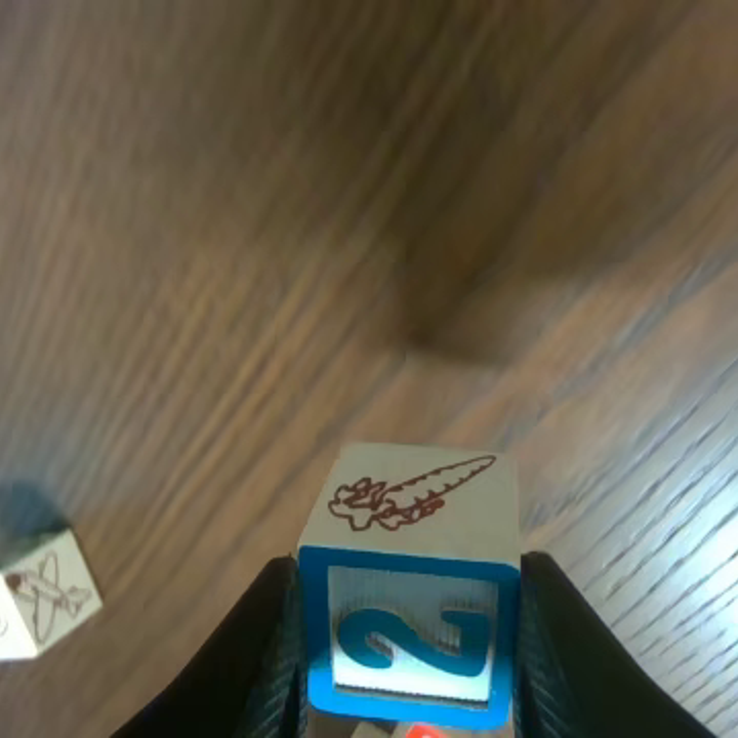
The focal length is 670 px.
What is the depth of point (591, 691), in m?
0.061
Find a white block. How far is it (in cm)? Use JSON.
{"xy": [25, 601], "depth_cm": 20.9}
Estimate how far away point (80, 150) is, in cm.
18.5
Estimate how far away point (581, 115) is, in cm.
13.5
